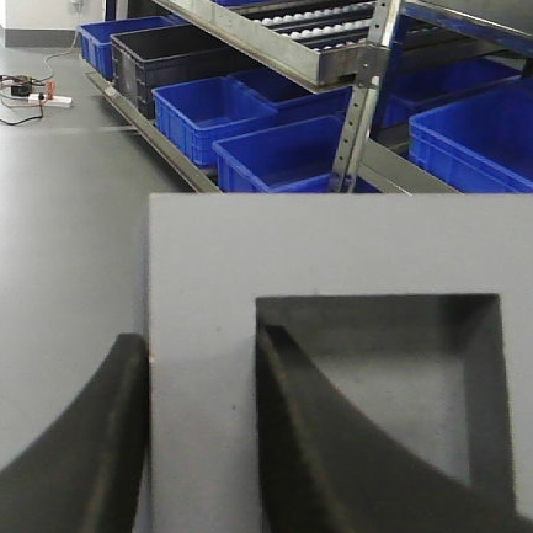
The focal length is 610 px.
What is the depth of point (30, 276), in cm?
183.2
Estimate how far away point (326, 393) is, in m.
0.092
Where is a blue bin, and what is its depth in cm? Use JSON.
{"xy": [95, 35], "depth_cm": 294.3}
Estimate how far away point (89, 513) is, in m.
0.067
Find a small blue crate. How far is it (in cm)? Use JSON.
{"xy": [202, 112], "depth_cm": 243.9}
